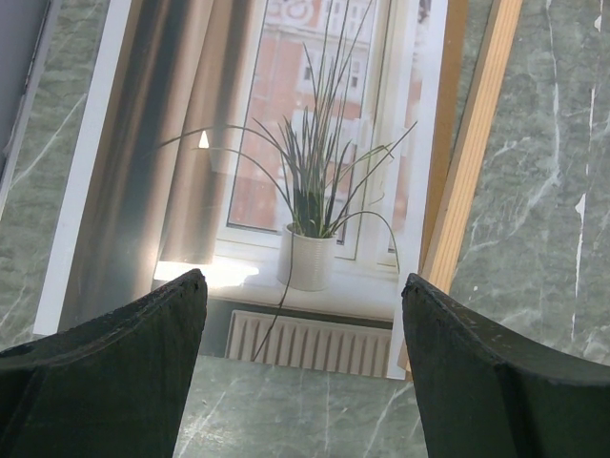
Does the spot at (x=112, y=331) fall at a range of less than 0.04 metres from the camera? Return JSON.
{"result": false}
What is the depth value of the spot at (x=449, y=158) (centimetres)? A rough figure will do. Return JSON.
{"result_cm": 38}
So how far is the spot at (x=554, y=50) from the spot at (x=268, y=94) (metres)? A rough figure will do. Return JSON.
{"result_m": 0.29}
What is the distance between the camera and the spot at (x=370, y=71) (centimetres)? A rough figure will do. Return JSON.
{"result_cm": 37}
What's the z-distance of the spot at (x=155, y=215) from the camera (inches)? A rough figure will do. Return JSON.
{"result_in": 13}
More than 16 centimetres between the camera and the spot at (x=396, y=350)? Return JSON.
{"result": true}
